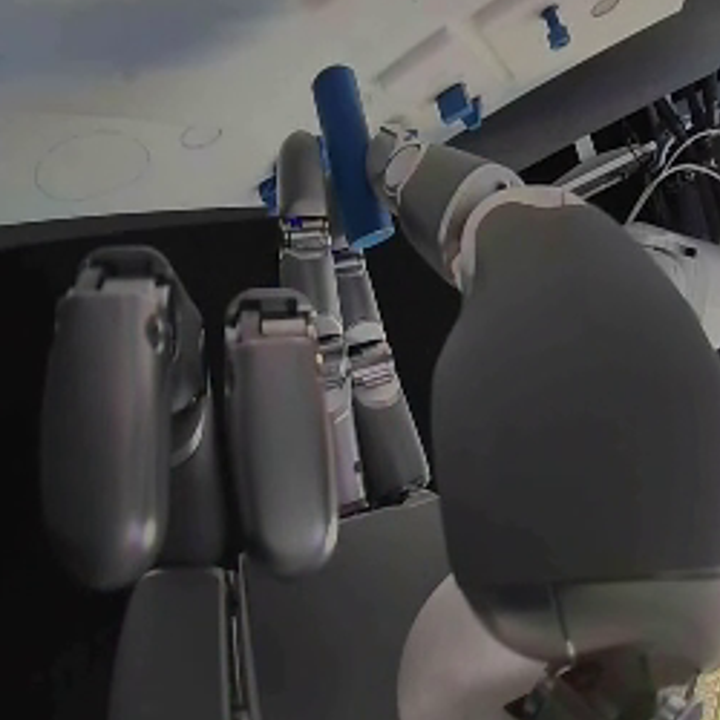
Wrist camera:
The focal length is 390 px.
Estimate the distance from the camera to the point at <652, 90>. (in millimetres) Answer in JSON.
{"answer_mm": 406}

the depth at the point at <260, 41> (millimetres)? Answer in JSON.
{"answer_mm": 142}

what depth is the point at <246, 76> at
(in millimetres) Answer in JSON.
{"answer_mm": 161}

Tell me the distance from the viewpoint to the point at <364, 73>. (in millimetres) Answer in JSON.
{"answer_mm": 193}

Let me know whether the point at <571, 21> is farther from the camera than 100 millimetres. Answer in JSON.
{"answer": true}

Relative to the camera, is the point at <476, 87> nearer than the point at <280, 7>? Answer in JSON.
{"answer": false}

How far are the point at <260, 41> and the point at <571, 21> from each other (millimetres)? Answer in JSON.
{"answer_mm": 194}

Distance of the point at <476, 87> relative to the point at <652, 90> (millimetres)? Answer in JSON.
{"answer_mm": 425}

